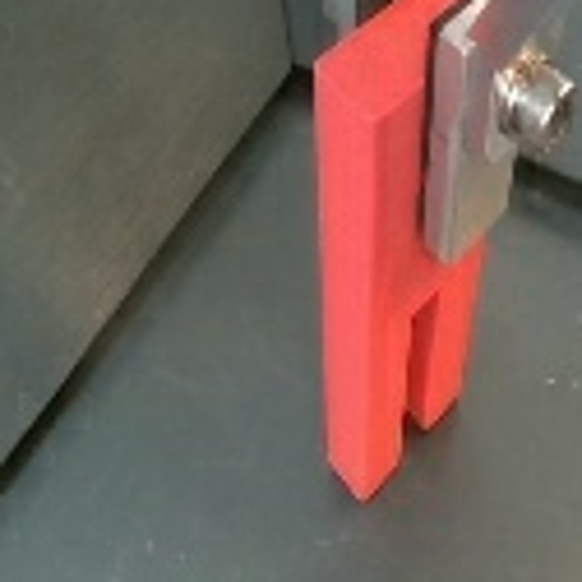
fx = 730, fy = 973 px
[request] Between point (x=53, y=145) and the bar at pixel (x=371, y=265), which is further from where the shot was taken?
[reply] point (x=53, y=145)
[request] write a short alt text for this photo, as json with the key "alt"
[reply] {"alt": "a red forked piece beside a metal plate with a bolt, above a dark grey surface"}
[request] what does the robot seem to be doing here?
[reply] it's hard to tell from one photo, but it may be holding or positioning the red forked piece against the dark surface.
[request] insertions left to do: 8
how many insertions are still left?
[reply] there are 8 insertions left.
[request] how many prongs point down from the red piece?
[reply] two prongs
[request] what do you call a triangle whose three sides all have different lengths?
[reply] it's called a scalene triangle.
